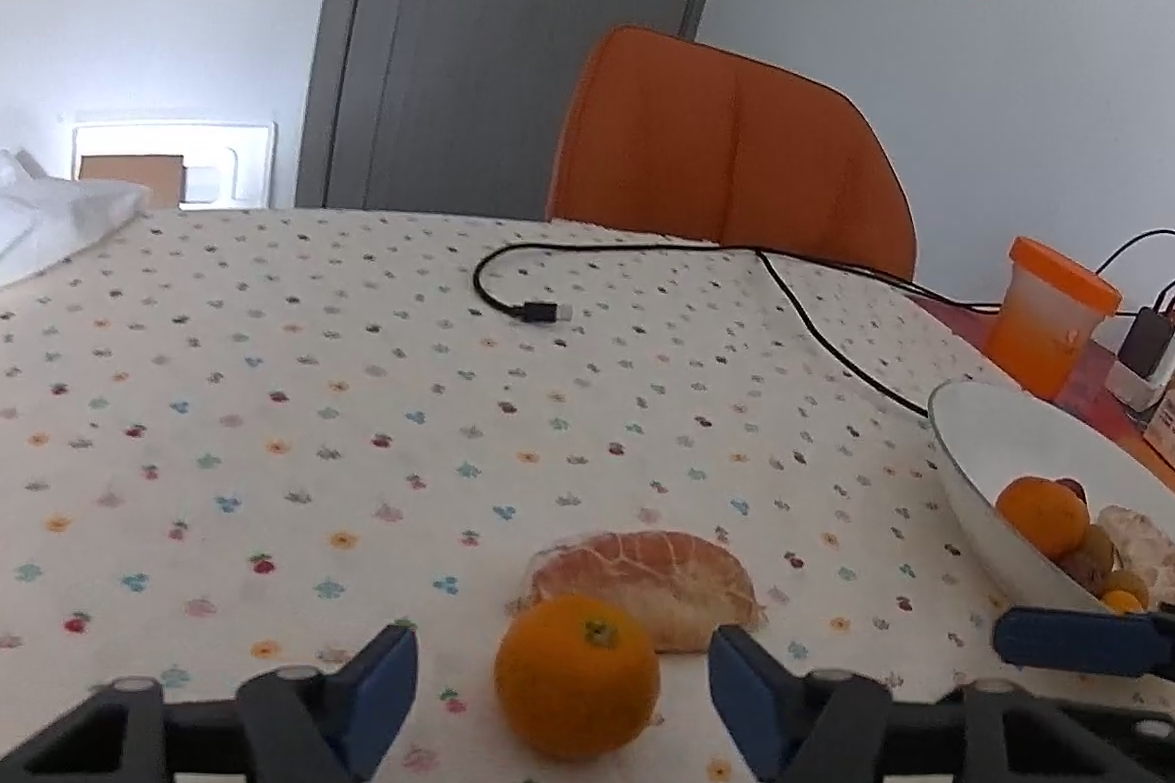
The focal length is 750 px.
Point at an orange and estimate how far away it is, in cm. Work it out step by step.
Pixel: (578, 664)
Edge pixels: (500, 704), (653, 648)
Span in the image = √((653 - 500)² + (704 - 648)²) = 163 px
True span ≈ 3.7 cm
Depth = focal length · true span / span in the image = 750 · 3.7 / 163 = 17.0 cm
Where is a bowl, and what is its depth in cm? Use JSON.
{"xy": [995, 434], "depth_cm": 35.2}
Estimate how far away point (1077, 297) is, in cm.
45.7
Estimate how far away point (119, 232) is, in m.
0.357
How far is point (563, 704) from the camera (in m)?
0.157
